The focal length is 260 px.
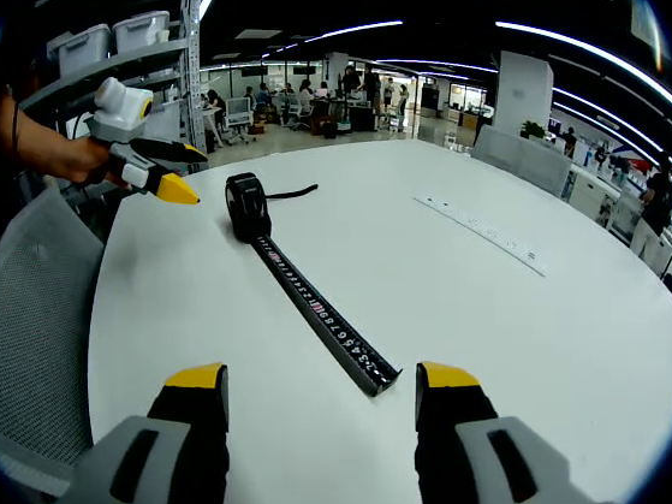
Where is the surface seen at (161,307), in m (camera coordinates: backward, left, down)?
(-0.233, 0.195, 0.064)

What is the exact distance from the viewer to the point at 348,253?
330mm

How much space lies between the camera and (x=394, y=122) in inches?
200.06

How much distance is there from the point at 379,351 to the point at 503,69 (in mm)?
5997

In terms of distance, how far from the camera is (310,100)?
4.534m

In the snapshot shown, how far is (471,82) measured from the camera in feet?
14.584

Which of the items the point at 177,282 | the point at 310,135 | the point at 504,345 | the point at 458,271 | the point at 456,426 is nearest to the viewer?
the point at 456,426

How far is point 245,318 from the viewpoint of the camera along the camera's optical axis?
23.6 centimetres

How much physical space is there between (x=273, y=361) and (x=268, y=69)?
6831mm

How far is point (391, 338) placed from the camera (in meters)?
0.226

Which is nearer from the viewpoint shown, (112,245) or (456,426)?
(456,426)

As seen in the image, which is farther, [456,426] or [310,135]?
[310,135]

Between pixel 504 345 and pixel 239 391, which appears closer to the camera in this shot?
pixel 239 391

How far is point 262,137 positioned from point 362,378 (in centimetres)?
487.9

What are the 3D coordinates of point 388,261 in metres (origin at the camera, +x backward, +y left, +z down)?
(-0.319, -0.067, 0.012)

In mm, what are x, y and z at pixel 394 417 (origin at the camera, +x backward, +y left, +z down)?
(-163, -47, 128)

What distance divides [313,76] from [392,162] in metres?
6.255

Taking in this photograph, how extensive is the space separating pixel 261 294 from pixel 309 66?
264.66 inches

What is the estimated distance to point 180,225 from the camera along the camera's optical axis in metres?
0.374

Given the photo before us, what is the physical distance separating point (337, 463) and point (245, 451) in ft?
0.215

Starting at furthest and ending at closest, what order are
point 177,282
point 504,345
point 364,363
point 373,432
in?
1. point 177,282
2. point 504,345
3. point 364,363
4. point 373,432

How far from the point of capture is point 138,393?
0.147 metres

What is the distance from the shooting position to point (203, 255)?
0.312 meters
